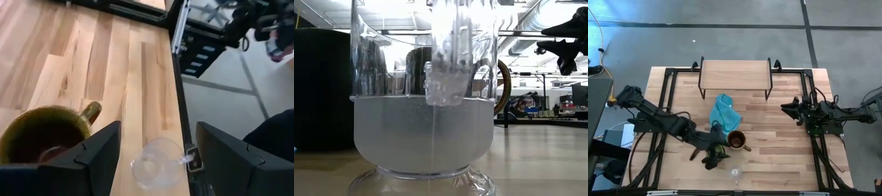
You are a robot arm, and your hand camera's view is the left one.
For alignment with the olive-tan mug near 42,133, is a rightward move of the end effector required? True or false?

false

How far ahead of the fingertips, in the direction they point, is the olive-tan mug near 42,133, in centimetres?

Estimated 12.5 cm.

